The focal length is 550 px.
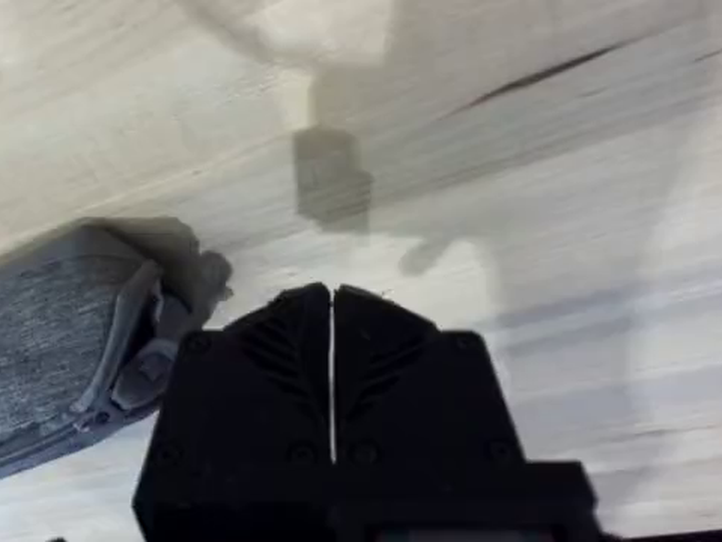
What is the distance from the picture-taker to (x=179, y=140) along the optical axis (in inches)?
8.79

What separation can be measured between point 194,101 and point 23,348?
0.12 m

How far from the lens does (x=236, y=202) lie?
0.24 m

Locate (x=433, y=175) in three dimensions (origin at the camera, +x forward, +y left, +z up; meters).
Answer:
(0.229, -0.030, 0.040)

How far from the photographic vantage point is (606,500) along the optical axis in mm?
372

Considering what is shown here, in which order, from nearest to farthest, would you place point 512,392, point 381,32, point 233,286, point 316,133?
point 381,32 → point 316,133 → point 233,286 → point 512,392

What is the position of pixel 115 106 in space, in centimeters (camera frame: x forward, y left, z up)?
(21.5, 9.9, 6.6)

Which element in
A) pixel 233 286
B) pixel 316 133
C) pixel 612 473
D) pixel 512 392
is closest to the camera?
pixel 316 133

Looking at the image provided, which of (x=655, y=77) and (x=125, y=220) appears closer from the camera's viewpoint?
(x=655, y=77)

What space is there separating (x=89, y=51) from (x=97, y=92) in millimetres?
16

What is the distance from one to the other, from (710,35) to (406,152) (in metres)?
0.11

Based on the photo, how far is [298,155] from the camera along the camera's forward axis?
0.23 m

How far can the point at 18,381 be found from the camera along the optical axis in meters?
0.22

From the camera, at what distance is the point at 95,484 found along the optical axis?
395mm

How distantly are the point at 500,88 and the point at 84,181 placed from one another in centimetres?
17.9

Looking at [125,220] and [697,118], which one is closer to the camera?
[697,118]

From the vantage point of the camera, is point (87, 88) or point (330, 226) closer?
point (87, 88)

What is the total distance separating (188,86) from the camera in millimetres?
209

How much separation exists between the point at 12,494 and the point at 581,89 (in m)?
0.47

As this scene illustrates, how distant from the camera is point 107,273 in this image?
0.22m

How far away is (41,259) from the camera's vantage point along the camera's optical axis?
237 mm

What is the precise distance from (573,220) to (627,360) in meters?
0.10

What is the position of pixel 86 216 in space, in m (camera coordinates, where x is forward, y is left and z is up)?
(0.248, 0.128, 0.026)
